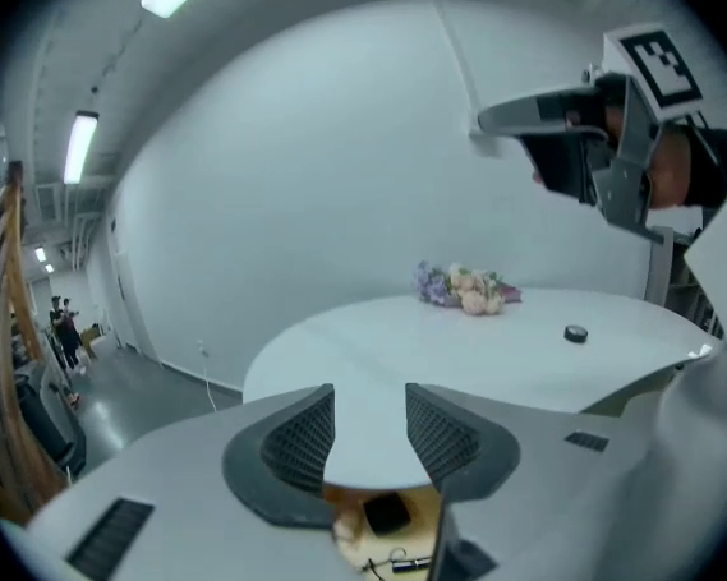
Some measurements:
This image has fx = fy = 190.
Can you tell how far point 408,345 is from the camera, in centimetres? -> About 36.5 centimetres
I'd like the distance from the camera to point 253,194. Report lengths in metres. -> About 0.739 metres
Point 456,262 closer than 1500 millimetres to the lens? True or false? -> True
